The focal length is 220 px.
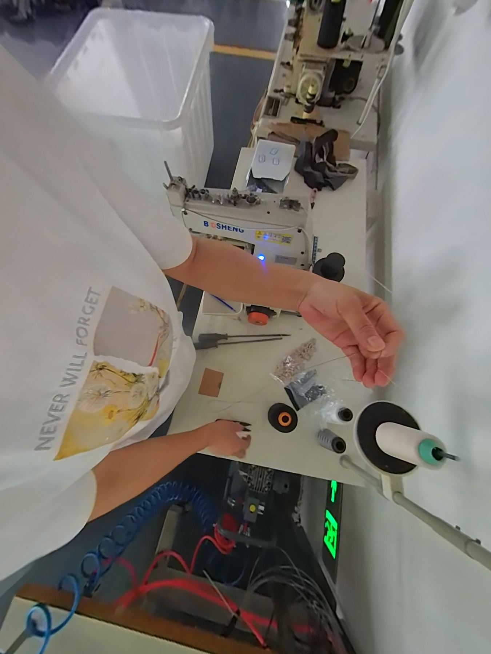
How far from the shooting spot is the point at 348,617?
606mm

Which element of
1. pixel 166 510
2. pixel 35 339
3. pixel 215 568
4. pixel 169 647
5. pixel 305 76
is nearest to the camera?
pixel 35 339

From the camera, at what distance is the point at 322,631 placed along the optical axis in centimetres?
64.0

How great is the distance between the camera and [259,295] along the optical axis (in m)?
0.324

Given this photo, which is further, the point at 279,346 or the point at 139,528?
the point at 139,528

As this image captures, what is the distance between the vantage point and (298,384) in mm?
608

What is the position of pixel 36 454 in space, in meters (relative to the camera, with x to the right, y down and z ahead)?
(-0.151, 0.092, 0.156)

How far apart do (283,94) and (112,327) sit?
139.3 cm

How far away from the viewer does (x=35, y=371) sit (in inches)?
6.22

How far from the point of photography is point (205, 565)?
83.0cm

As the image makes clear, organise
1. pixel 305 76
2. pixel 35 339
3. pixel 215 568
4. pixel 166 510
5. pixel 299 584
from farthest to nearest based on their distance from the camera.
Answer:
pixel 166 510 > pixel 305 76 > pixel 215 568 > pixel 299 584 > pixel 35 339

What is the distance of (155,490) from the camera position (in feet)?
3.275

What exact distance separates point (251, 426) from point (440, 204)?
174.2 cm

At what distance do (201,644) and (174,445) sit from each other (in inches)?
19.77

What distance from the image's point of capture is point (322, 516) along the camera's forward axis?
3.450ft

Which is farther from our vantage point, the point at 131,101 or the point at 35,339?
the point at 131,101

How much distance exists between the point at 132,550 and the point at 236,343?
0.869m

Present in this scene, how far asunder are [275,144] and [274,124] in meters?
0.183

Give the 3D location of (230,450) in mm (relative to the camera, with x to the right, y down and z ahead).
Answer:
(-33, 265, 466)

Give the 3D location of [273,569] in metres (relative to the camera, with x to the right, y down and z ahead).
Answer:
(0.100, 0.877, 0.783)

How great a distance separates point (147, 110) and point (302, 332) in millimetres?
1969

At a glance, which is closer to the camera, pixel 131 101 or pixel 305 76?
pixel 305 76

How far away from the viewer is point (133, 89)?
1454 millimetres
